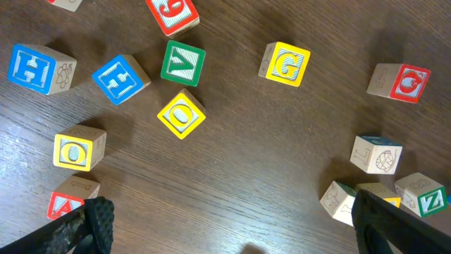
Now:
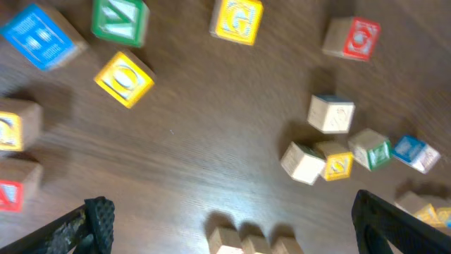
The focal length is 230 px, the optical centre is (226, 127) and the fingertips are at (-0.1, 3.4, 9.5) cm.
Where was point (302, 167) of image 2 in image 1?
[344, 208]
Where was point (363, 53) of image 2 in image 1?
[412, 96]
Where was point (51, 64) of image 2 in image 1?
[122, 99]
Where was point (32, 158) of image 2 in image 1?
[95, 178]
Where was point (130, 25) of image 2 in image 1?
[191, 69]
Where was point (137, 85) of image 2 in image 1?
[191, 120]
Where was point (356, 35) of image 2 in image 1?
[405, 80]
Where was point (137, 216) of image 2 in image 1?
[176, 241]
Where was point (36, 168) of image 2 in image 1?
[98, 187]
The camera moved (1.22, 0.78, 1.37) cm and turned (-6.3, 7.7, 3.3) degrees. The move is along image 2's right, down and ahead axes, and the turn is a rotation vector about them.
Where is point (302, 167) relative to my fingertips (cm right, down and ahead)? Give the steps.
In image 1: (344, 208)
Lens distortion: small
With the camera's turn undone = (344, 208) rotated by (6.3, -7.7, -3.3) degrees = (308, 171)
Shift in x = 308 - 302 = 6 px, too small to triangulate
Depth by eye ≈ 24.2 cm
Right of the camera = (x - centre x) · depth / focal length = (302 - 226) · 24.2 / 230 = 8.0 cm
Down from the camera = (y - centre y) · depth / focal length = (167 - 127) · 24.2 / 230 = 4.2 cm
Offset = (right, down, depth) - fingertips = (8.0, 4.2, 24.2) - (-0.1, 3.4, 9.5) = (8.1, 0.8, 14.7) cm
Between the fingers? no
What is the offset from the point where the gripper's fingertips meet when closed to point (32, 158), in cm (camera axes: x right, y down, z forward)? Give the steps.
In image 1: (95, 178)
Lens distortion: small, but the shift is too small to rely on once the turn is undone
Depth by eye ≈ 20.7 cm
Right of the camera ≈ -17.7 cm
Down from the camera ≈ 2.8 cm
Offset = (right, down, depth) - fingertips = (-17.7, 2.8, 20.7) - (-0.1, 3.4, 9.5) = (-17.6, -0.6, 11.2) cm
Between the fingers? no
